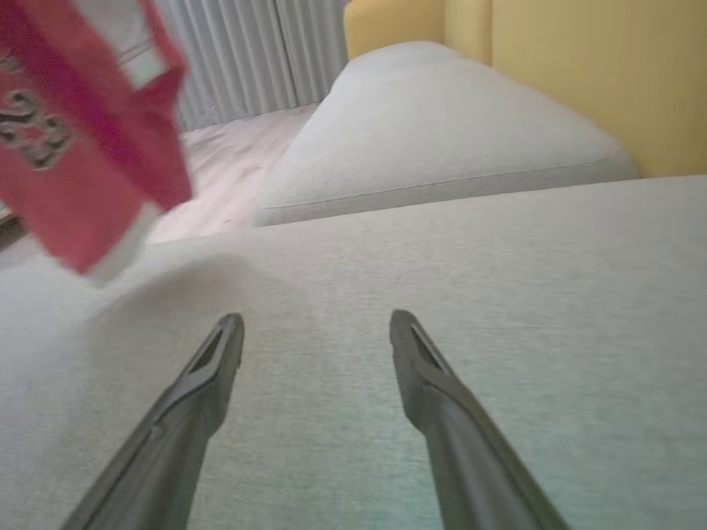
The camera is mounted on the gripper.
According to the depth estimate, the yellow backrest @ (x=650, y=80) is 50 cm from the camera.
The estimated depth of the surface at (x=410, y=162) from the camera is 54 cm.
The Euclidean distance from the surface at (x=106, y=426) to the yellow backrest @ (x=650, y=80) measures 69 cm.
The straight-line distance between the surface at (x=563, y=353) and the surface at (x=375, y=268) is 13 cm.
